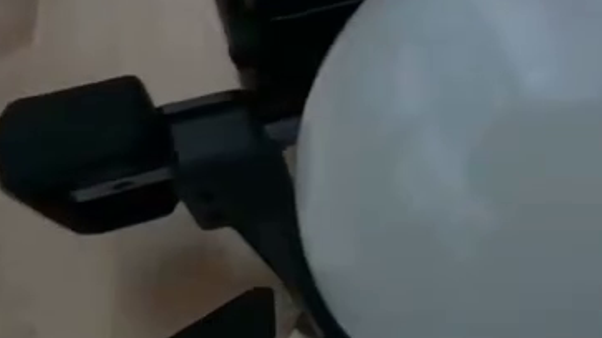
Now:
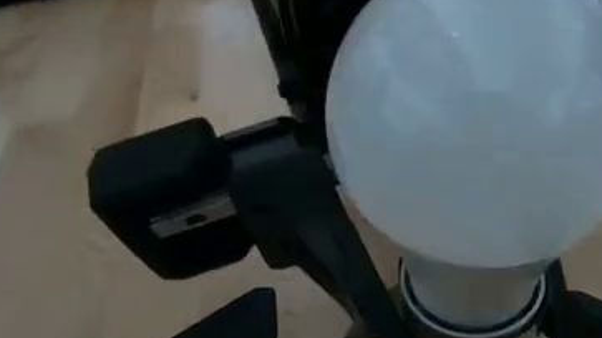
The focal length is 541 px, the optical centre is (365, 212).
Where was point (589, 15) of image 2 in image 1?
moved
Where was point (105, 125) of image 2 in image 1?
[0, 10]
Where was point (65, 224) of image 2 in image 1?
out of view
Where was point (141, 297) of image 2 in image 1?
[49, 249]
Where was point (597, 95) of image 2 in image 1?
moved
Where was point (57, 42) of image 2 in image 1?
out of view
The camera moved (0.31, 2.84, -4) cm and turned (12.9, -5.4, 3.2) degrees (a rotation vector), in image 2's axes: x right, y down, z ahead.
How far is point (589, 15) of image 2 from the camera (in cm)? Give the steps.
Same point in image 1: it moved, so can't triangulate
Estimated depth: about 8.8 cm
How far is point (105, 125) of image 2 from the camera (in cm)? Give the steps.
Same point in image 1: (0, 10)
Lens distortion: small
With the camera's turn undone = (0, 10) rotated by (-12.9, 5.4, -3.2) degrees = (79, 164)
Disparity in y = 164 - 125 = 39 px
Pixels from centre = 164 - 212 = -48 px
Depth = (focal length * move down - pixels from centre * move ahead) / disparity = (541 * 2.84 - (-48) * (-4)) / 39 = (1536.44 - 192) / 39 = 1344.44 / 39 = 34.5 cm
